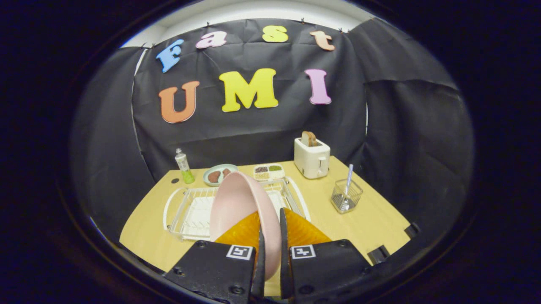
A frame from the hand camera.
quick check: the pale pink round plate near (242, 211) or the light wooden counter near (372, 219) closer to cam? The pale pink round plate.
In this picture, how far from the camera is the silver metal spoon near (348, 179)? About 16.2 inches.
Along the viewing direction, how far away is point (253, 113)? About 31.1 inches.
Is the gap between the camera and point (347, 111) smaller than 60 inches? Yes.
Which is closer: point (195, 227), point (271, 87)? Point (195, 227).
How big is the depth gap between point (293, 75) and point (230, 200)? About 19.9 inches.
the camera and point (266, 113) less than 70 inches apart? Yes.
